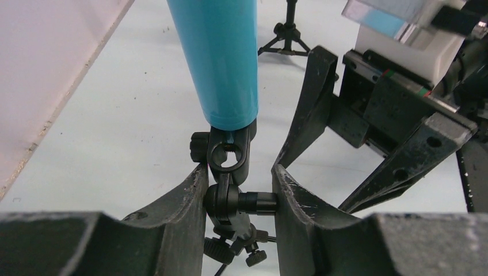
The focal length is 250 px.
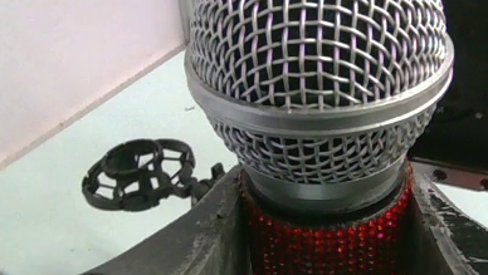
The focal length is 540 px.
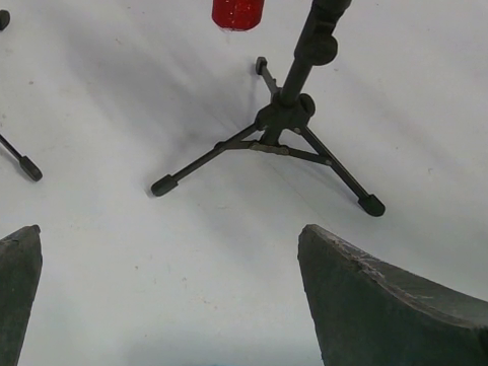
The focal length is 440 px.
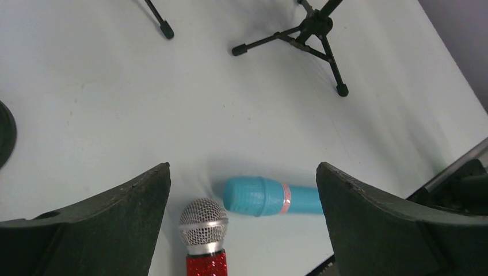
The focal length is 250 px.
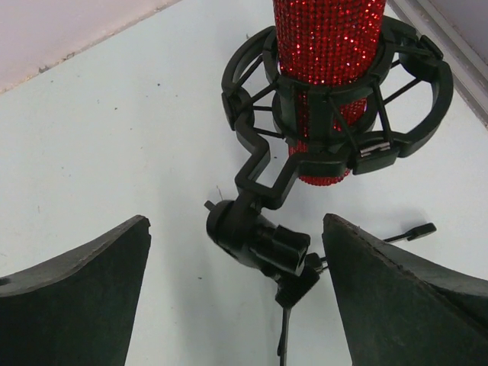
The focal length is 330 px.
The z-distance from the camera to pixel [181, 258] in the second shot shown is 8.9 centimetres.
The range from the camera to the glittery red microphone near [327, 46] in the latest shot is 11.5 centimetres.
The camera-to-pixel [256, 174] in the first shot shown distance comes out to 39.0 centimetres.
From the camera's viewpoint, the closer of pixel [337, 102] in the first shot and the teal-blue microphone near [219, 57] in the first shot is the teal-blue microphone near [219, 57] in the first shot.
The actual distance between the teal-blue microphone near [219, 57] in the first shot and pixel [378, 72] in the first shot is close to 12.6 centimetres.
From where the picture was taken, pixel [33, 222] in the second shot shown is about 71.1 centimetres away.
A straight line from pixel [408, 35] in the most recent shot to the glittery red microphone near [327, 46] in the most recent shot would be 5.4 centimetres long.
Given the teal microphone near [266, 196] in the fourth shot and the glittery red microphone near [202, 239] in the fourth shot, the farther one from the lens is the teal microphone.
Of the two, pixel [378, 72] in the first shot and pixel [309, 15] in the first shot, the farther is pixel [309, 15] in the first shot.
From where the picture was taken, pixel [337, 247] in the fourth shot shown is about 11.8 centimetres away.
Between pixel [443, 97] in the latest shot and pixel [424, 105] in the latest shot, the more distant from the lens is pixel [424, 105] in the latest shot.
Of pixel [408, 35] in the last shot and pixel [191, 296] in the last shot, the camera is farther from pixel [191, 296] in the last shot.
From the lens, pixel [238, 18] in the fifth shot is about 42.2 centimetres away.
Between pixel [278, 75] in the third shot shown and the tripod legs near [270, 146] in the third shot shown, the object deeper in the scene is pixel [278, 75] in the third shot shown.
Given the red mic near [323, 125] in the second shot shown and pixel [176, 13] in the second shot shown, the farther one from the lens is pixel [176, 13] in the second shot shown.
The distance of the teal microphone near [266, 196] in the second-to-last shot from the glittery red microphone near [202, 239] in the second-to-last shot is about 7.8 centimetres.
